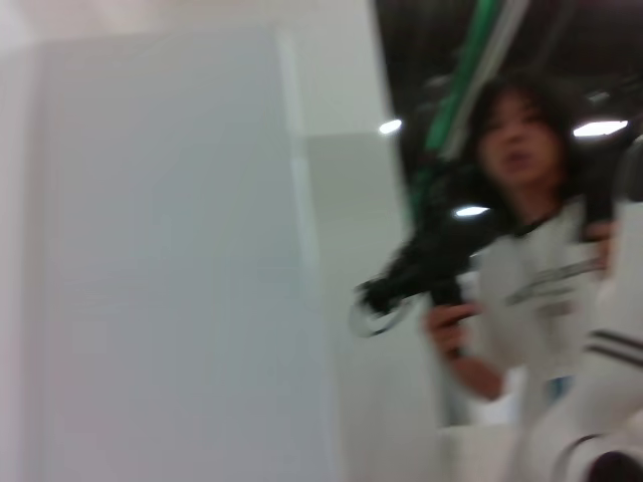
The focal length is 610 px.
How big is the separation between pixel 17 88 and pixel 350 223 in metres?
1.113

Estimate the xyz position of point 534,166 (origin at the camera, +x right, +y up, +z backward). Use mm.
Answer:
(403, 142, -1128)

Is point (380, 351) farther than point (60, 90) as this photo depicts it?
Yes

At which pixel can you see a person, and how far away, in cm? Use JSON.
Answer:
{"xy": [532, 252], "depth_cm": 111.8}

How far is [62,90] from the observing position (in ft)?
3.000

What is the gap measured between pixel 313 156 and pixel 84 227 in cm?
113.3

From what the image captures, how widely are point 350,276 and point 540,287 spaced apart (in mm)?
768

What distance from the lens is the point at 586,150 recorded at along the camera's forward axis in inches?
43.66

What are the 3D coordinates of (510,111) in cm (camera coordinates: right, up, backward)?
(36.2, 24.4, -114.0)

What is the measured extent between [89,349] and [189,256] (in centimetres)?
17.3

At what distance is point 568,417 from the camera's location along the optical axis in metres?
0.491

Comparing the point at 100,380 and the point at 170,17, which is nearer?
the point at 100,380

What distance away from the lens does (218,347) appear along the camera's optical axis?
0.794 meters

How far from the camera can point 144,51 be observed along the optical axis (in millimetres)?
934

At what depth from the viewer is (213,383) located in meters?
0.781

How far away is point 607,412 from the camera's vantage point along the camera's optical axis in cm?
47.7

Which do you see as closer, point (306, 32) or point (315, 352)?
point (315, 352)

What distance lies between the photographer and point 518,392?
1102mm
